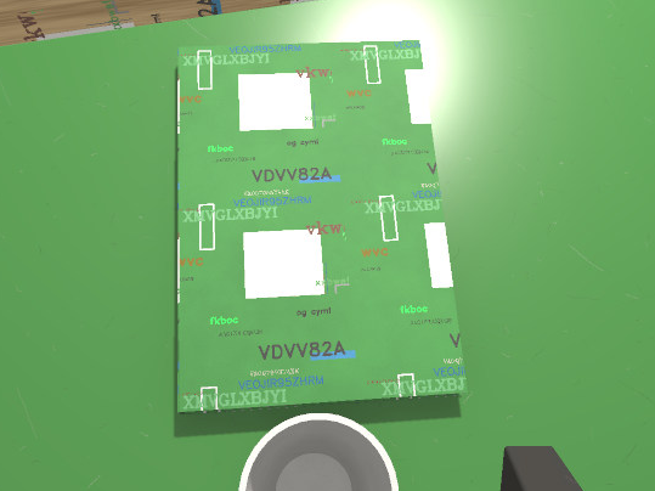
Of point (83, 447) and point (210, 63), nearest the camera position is point (83, 447).
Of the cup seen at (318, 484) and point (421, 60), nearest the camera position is the cup seen at (318, 484).
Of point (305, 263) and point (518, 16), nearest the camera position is point (305, 263).
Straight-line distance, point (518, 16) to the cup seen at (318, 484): 14.1 inches.
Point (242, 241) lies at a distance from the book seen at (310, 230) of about 1.7 inches.
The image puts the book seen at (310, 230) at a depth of 16.5 inches.
